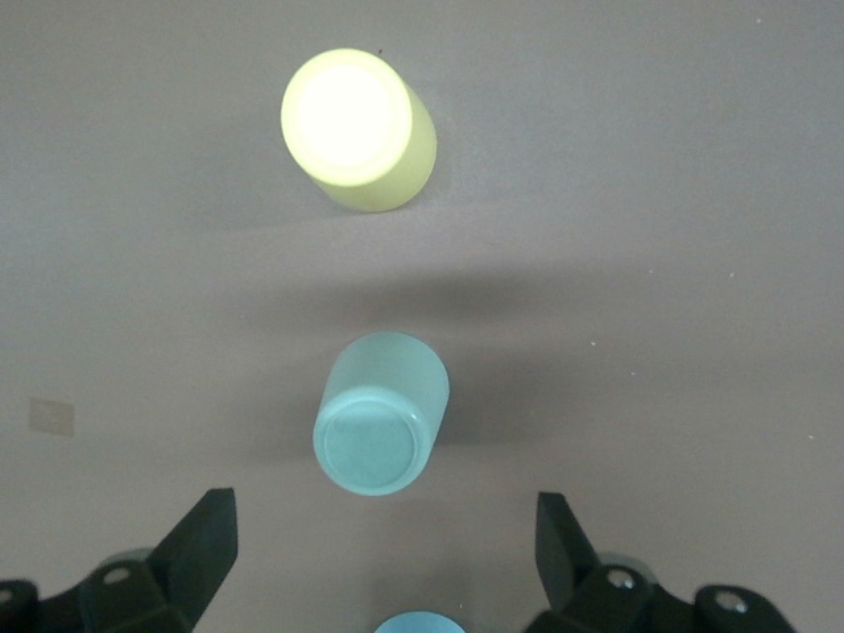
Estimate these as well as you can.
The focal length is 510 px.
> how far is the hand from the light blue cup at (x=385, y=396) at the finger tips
~0.078 m.
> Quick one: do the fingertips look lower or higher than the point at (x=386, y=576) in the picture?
Higher.
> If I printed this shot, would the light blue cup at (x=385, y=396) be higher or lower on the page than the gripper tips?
Higher.
